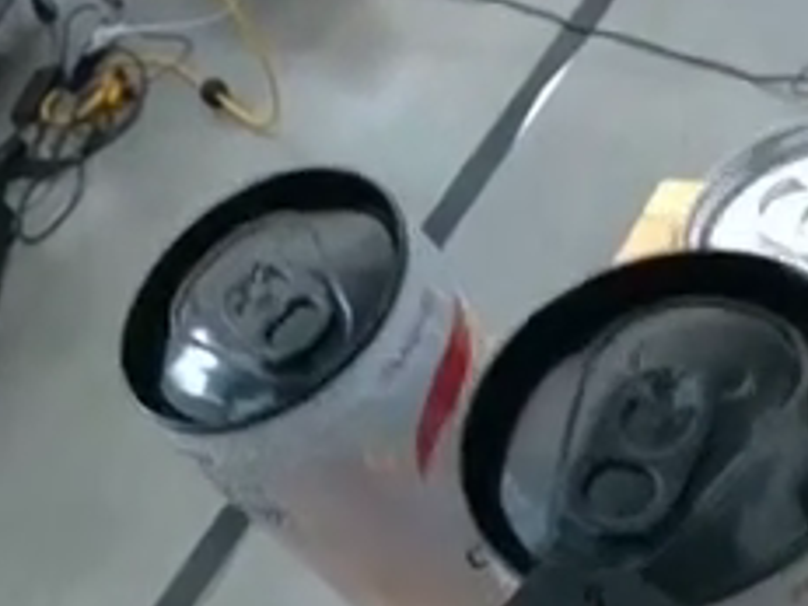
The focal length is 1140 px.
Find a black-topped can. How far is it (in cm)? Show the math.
Pixel: (299, 334)
Edges: (248, 518), (463, 302)
Size in the image = √((463 − 248)² + (518 − 302)²) = 305 px
True size ≈ 5.1 cm
Depth = focal length × true size ÷ size in the image = 1140 × 5.1 ÷ 305 = 19.1 cm
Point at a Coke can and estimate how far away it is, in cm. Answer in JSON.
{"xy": [687, 446], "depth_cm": 13.9}
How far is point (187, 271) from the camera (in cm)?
20.0
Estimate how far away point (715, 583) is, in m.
0.13
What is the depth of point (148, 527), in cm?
185.0
